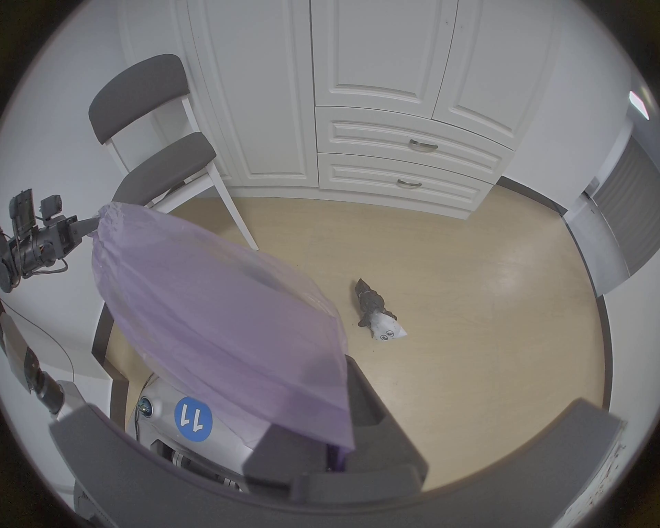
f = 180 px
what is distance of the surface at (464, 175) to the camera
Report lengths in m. 0.592m
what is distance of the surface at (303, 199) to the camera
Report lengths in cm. 87.7cm
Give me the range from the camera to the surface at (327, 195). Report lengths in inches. 33.1in
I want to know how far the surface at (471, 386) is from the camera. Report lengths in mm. 444mm
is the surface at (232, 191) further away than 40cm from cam yes
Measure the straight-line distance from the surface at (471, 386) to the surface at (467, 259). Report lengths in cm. 53.3cm
